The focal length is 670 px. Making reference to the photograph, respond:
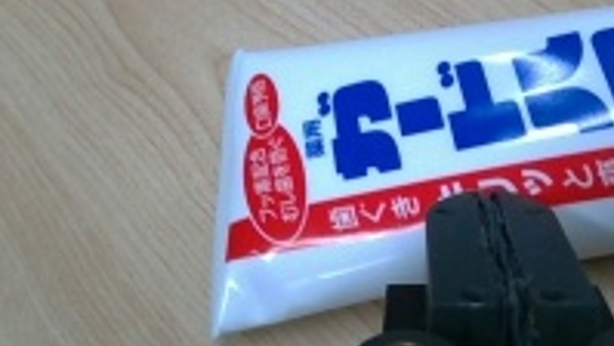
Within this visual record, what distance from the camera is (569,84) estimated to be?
10.3cm

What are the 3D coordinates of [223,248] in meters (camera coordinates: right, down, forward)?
(-0.014, 0.014, 0.126)

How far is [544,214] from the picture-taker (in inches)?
3.78

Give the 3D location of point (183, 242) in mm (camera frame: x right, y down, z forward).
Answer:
(-24, 14, 142)

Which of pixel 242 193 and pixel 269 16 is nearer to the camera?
pixel 242 193

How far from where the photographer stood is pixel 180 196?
14.8 cm

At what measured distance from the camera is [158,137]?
15.7 cm

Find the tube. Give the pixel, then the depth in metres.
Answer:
(609, 134), 0.097 metres

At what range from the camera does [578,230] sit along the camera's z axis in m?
0.10

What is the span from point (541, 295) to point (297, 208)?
0.06 metres

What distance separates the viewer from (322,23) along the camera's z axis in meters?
0.16

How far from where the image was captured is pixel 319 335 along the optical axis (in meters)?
0.12

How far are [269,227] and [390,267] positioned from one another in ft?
0.07

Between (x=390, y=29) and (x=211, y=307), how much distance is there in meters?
0.07

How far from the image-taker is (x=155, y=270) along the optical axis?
0.462 feet

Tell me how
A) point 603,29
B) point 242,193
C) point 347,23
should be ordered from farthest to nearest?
point 347,23, point 242,193, point 603,29

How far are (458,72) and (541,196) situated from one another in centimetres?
2.7

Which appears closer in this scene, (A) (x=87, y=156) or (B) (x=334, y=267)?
(B) (x=334, y=267)
